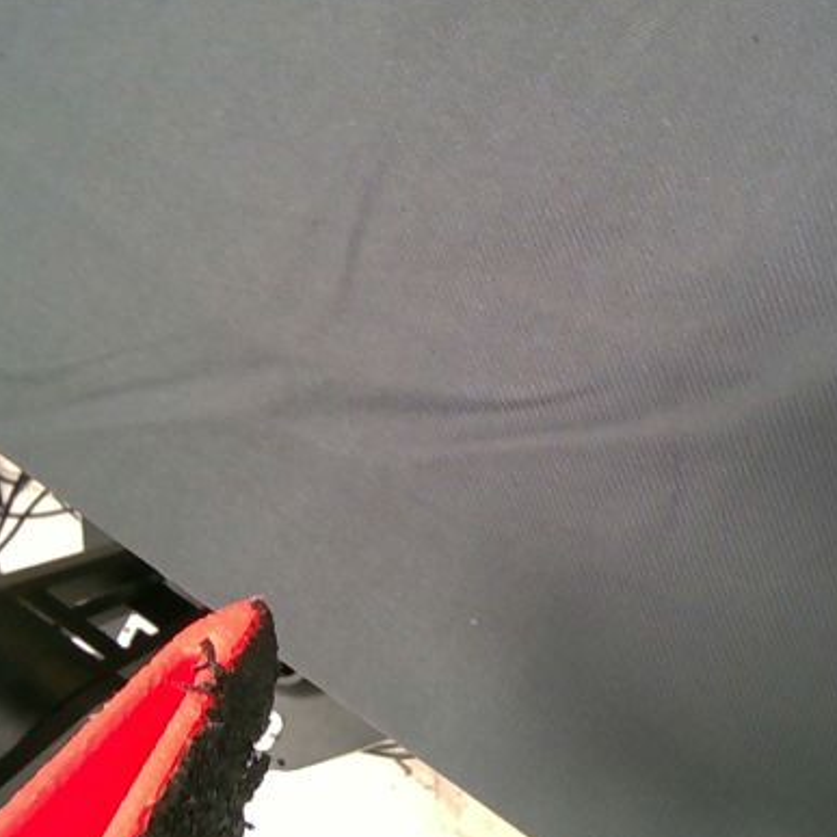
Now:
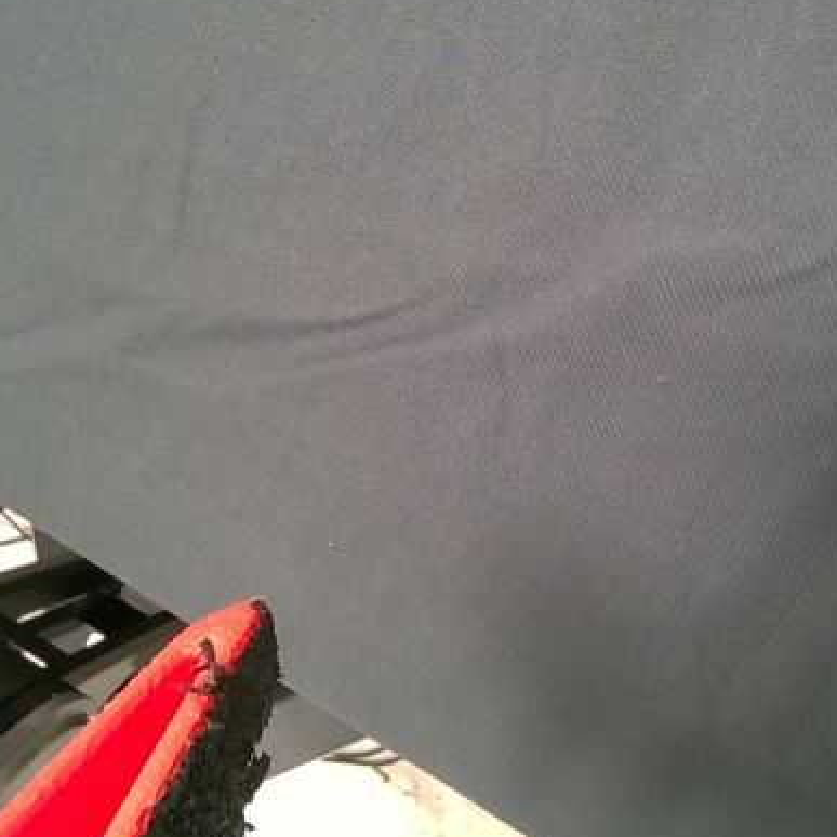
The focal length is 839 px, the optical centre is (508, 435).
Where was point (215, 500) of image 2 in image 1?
[355, 567]
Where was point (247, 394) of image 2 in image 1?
[400, 466]
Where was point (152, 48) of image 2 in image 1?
[332, 111]
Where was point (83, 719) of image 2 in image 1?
hidden
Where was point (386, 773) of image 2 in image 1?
[407, 766]
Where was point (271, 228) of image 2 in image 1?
[442, 302]
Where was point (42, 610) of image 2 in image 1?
[92, 597]
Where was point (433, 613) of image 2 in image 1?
[576, 698]
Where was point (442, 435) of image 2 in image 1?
[604, 524]
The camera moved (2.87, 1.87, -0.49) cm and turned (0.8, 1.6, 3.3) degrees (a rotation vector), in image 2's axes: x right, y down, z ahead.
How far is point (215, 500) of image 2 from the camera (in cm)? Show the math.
In image 1: (355, 567)
Lens distortion: small
With the camera's turn undone = (355, 567) rotated by (-0.8, -1.6, -3.3) degrees = (339, 589)
Shift in x = 339 - 215 = 124 px
Pixels from centre = 339 - 508 = -169 px
Depth = (focal length · move right - pixels from centre · move ahead) / shift = (839 · 2.87 - (-169) · (-0.49)) / 124 = (2407.93 - 82.81) / 124 = 2325.12 / 124 = 18.8 cm
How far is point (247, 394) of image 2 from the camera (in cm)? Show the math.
In image 1: (400, 466)
Lens distortion: small
With the camera's turn undone = (400, 466) rotated by (-0.8, -1.6, -3.3) degrees = (378, 485)
Shift in x = 378 - 247 = 131 px
Pixels from centre = 378 - 508 = -130 px
Depth = (focal length · move right - pixels from centre · move ahead) / shift = (839 · 2.87 - (-130) · (-0.49)) / 131 = (2407.93 - 63.7) / 131 = 2344.23 / 131 = 17.9 cm
